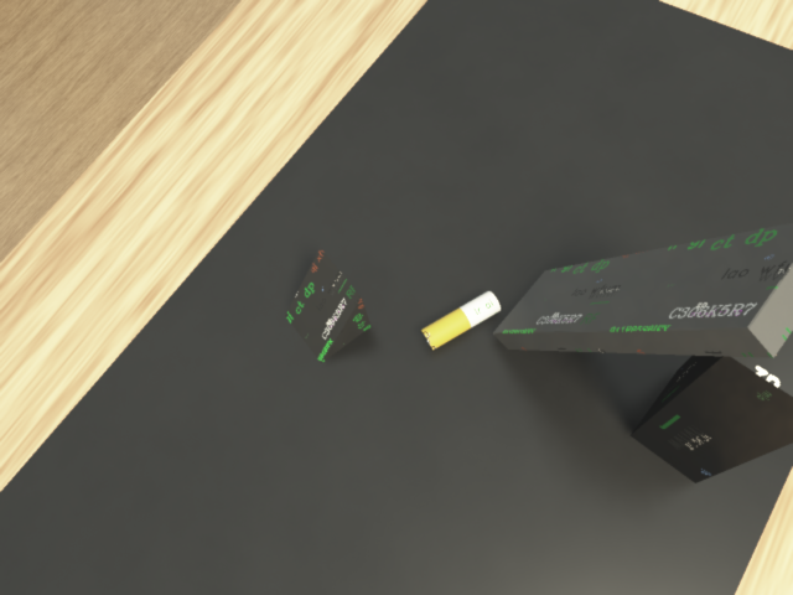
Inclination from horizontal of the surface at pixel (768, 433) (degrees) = 90
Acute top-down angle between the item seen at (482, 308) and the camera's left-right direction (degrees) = 30
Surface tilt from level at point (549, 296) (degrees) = 59
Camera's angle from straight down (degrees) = 25
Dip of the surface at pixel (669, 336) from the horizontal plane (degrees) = 89
